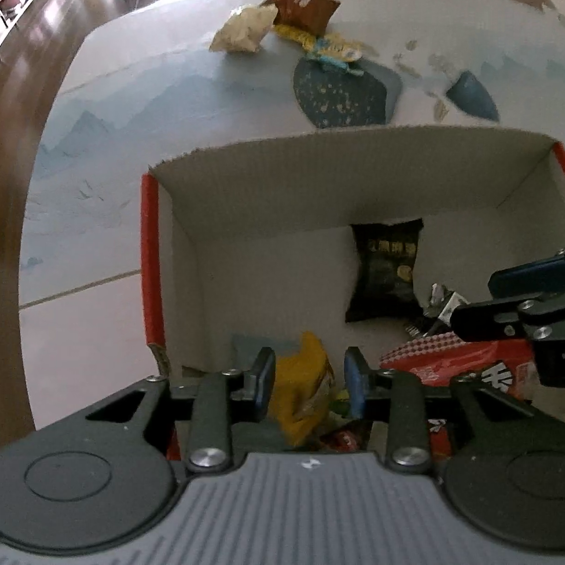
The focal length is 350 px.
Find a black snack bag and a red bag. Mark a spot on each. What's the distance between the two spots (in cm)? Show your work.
Black snack bag: at (384, 270), depth ≈ 23.2 cm
Red bag: at (465, 365), depth ≈ 18.7 cm
Offset across the image ≈ 7.1 cm
Depth offset = 23.2 − 18.7 = 4.5 cm
Distance = √(offset across the image² + depth offset²) = √(7.1² + 4.5²) = 8.4 cm
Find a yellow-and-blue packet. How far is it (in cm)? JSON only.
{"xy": [332, 52], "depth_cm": 33.8}
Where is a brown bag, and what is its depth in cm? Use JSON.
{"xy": [307, 8], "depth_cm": 32.7}
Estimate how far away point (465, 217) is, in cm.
28.3
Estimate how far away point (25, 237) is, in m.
0.26
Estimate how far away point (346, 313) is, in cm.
24.5
